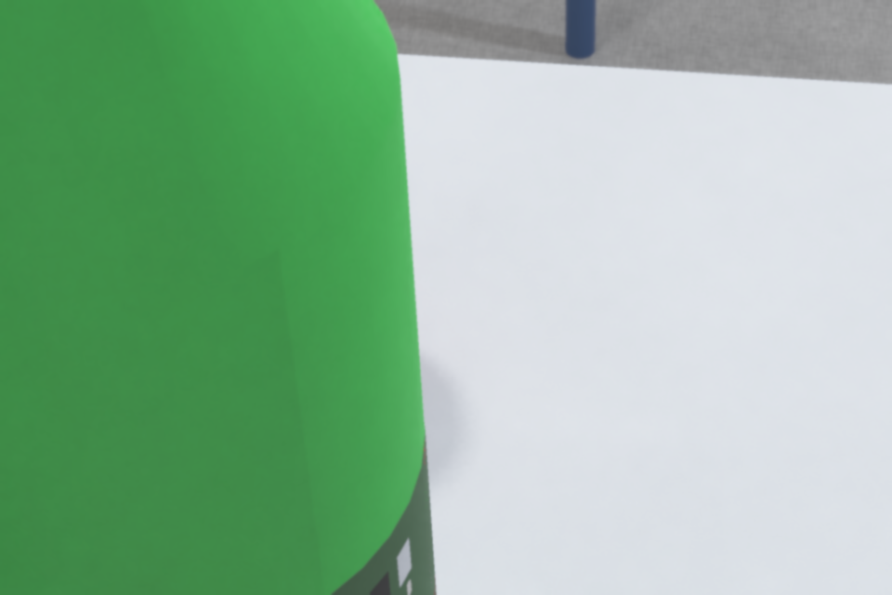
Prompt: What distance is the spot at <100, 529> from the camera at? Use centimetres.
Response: Estimated at 29.7 cm.

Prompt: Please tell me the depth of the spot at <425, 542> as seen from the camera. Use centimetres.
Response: Roughly 35.7 cm.

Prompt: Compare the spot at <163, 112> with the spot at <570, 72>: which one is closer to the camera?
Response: The spot at <163, 112>.

